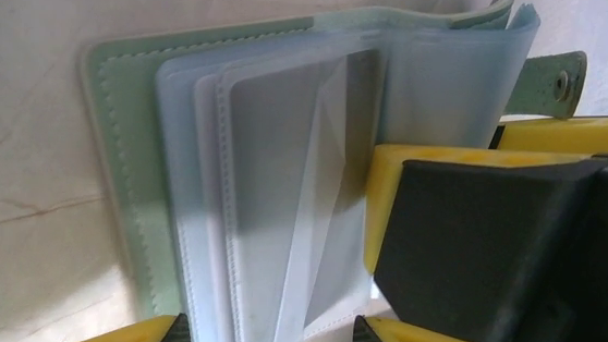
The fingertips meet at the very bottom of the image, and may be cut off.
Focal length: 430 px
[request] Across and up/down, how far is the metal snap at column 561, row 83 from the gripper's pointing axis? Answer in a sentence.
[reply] Move 9.6 cm right and 3.9 cm up.
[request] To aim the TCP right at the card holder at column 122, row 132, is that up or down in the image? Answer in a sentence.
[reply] Move the hand up.
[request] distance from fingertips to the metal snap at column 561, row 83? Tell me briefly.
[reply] 12.6 cm in a straight line.
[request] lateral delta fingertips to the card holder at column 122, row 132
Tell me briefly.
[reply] About 3.2 cm left, I think.
